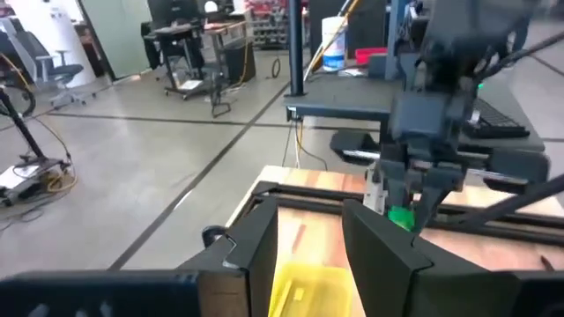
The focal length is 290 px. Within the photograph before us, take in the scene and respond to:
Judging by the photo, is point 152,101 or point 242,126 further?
point 152,101

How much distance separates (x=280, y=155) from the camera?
2615 millimetres

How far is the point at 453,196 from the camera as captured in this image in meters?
0.713

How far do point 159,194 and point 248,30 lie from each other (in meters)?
3.888

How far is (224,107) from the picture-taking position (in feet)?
12.321

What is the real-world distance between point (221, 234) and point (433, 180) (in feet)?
1.700

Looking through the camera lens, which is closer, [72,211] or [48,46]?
[72,211]

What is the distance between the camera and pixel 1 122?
3785 millimetres

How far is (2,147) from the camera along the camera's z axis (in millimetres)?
3170

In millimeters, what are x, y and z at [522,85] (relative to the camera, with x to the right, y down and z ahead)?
(2850, -904, 3382)

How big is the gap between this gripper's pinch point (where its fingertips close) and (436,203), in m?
0.208

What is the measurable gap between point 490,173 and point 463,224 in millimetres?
421

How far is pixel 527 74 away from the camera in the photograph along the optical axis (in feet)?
11.996

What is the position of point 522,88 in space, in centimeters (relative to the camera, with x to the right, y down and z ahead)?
(278.9, -85.3, 330.9)

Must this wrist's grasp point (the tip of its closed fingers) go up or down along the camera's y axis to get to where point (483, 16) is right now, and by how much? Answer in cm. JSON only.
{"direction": "up", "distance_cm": 12.7}

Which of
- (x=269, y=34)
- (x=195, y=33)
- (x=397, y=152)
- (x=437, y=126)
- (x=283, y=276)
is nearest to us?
(x=437, y=126)

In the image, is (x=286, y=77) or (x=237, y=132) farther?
(x=286, y=77)

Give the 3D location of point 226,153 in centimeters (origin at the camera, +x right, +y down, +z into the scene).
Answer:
(-55.3, -7.2, 275.2)

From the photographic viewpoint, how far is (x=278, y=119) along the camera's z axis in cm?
328.8

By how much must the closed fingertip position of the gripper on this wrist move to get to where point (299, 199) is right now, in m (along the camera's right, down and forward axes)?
(0.029, 0.083, 0.649)

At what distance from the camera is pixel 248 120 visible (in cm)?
332.2

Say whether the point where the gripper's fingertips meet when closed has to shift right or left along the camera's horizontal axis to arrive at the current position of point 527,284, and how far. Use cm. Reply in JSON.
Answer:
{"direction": "right", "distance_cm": 2.0}

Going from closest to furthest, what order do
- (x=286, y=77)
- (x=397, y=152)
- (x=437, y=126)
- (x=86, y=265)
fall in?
(x=437, y=126), (x=397, y=152), (x=86, y=265), (x=286, y=77)

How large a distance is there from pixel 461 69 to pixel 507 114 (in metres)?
0.825

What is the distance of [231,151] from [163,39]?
87.06 inches

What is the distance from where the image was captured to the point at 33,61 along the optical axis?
4049 mm

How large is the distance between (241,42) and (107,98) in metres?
2.389
